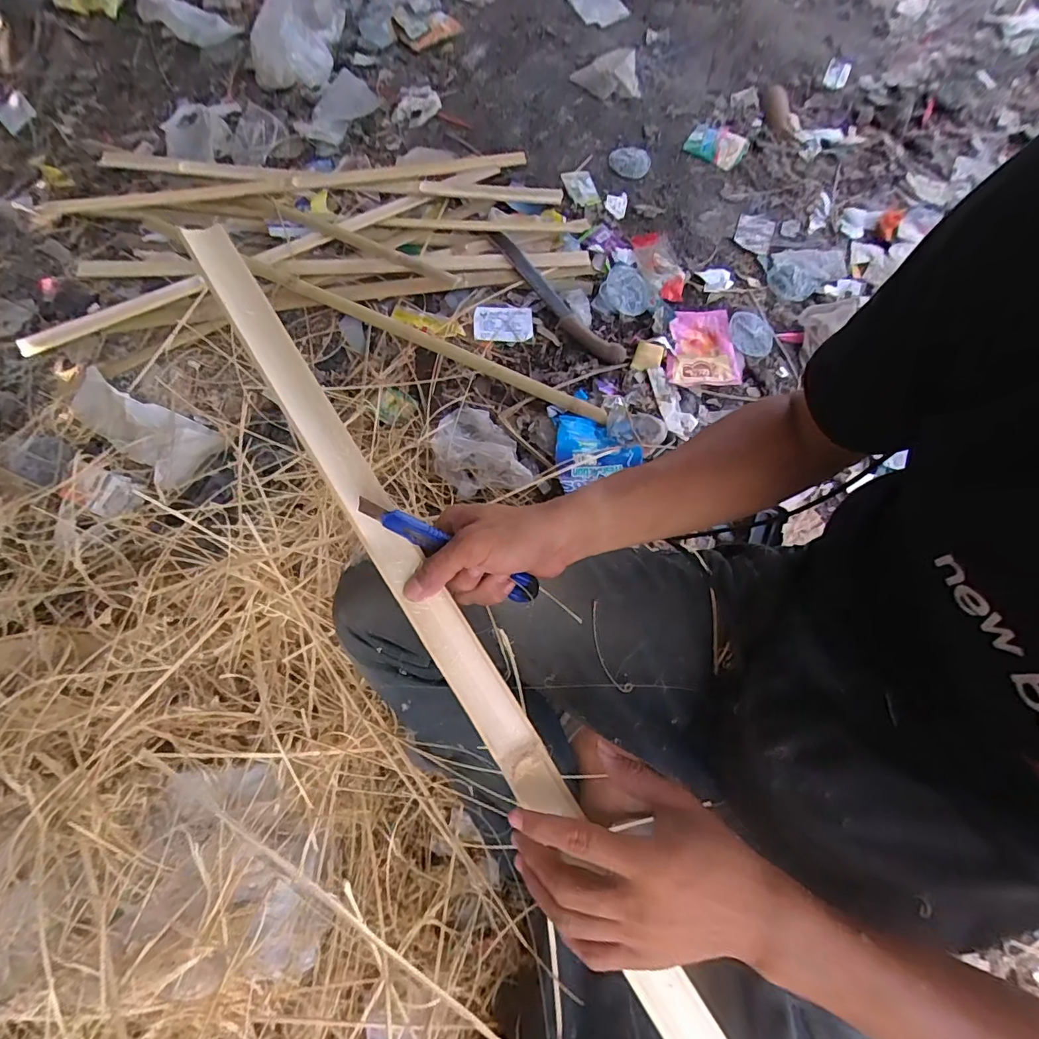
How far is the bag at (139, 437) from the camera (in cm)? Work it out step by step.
Endpoints: (72, 397), (205, 468)
Physical span ≈ 24.1 cm
Span in pixels = sqrt((205 - 72)^2 + (468 - 397)^2) = 151 px
Focal length ≈ 500 px
Distance from the camera = focal length * physical span / span in pixels = 500 * 24.1 / 151 = 79.8 cm
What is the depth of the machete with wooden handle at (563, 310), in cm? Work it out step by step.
Endpoints: (490, 237), (622, 363)
Physical span ≈ 34.8 cm
Span in pixels = sqrt((622 - 490)^2 + (363 - 237)^2) = 182 px
Distance from the camera = focal length * physical span / span in pixels = 500 * 34.8 / 182 = 95.6 cm
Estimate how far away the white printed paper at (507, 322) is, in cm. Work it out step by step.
Endpoints: (473, 324), (533, 325)
Physical span ≈ 11.3 cm
Span in pixels = sqrt((533 - 473)^2 + (325 - 324)^2) = 60 px
Distance from the camera = focal length * physical span / span in pixels = 500 * 11.3 / 60 = 94.2 cm
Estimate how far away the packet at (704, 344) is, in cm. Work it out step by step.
Endpoints: (704, 311), (704, 386)
Physical span ≈ 14.1 cm
Span in pixels = 386 - 311 = 75 px
Distance from the camera = focal length * physical span / span in pixels = 500 * 14.1 / 75 = 94.0 cm
